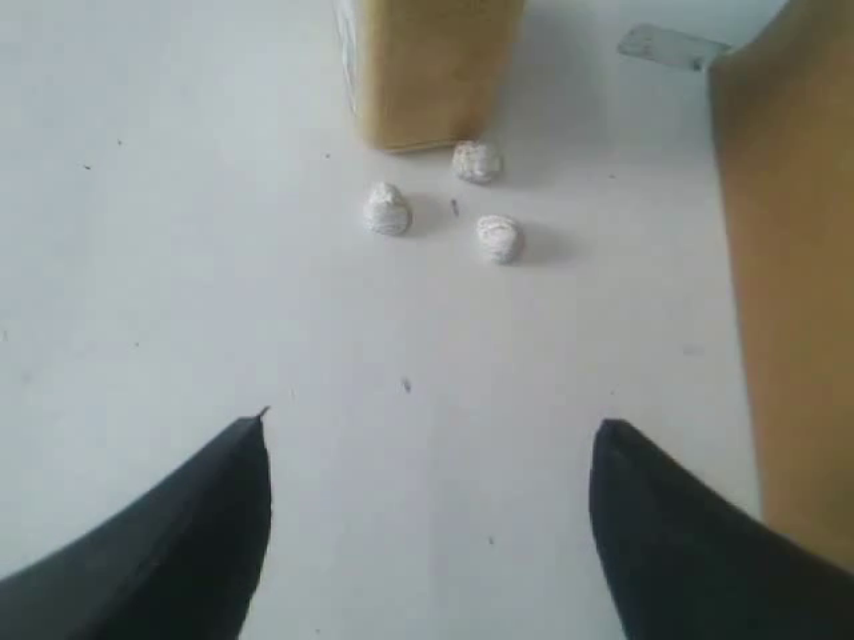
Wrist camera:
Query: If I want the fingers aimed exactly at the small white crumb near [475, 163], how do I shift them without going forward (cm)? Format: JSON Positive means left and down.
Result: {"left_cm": -1.8, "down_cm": -2.8}
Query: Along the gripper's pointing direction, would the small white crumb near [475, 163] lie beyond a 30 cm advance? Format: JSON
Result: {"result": false}
